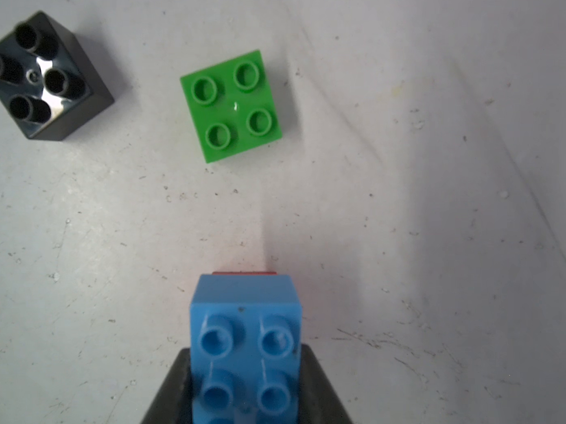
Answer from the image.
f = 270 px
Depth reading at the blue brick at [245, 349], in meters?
The blue brick at [245, 349] is at a depth of 0.075 metres.
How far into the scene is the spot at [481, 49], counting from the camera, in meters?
Looking through the camera, the spot at [481, 49] is about 0.135 metres away.
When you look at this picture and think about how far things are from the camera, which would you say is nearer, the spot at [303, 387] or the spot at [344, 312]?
Measured from the camera, the closer of the spot at [303, 387] and the spot at [344, 312] is the spot at [303, 387].
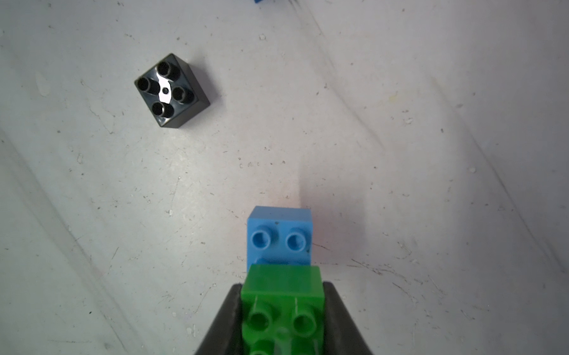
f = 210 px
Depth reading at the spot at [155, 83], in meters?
The spot at [155, 83] is at a depth of 0.132 metres.
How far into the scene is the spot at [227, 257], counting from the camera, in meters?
Looking through the camera, the spot at [227, 257] is about 0.169 metres away.
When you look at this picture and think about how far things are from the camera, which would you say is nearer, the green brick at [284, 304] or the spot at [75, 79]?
Measured from the camera, the closer of the green brick at [284, 304] and the spot at [75, 79] is the green brick at [284, 304].
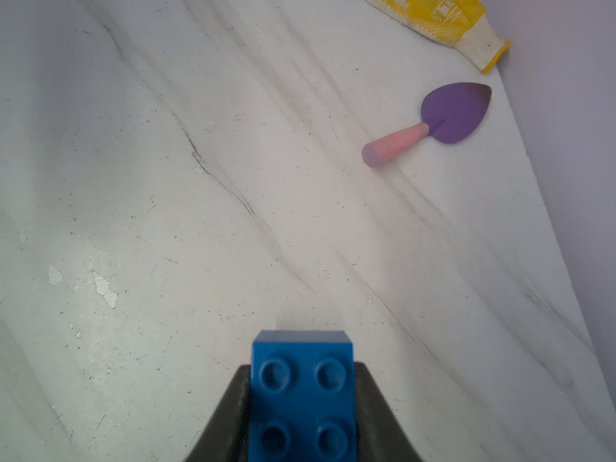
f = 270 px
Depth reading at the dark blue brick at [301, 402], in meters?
The dark blue brick at [301, 402] is at a depth of 0.077 metres.
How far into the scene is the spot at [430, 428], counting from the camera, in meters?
Looking through the camera, the spot at [430, 428] is about 0.295 metres away.
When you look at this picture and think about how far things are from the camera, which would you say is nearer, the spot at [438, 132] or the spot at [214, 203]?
Measured from the camera, the closer of the spot at [438, 132] and the spot at [214, 203] is the spot at [214, 203].
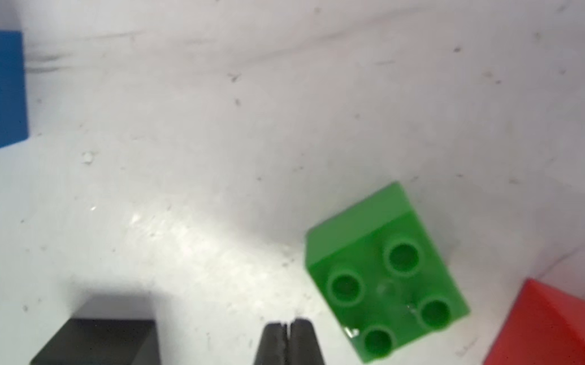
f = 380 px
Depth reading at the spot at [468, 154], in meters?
The spot at [468, 154] is at a depth of 0.111 metres.
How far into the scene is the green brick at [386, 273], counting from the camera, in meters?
Looking through the camera, the green brick at [386, 273] is about 0.104 metres away.
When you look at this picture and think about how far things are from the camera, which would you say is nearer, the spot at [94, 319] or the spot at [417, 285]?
Measured from the camera, the closer of the spot at [94, 319] and the spot at [417, 285] is the spot at [417, 285].
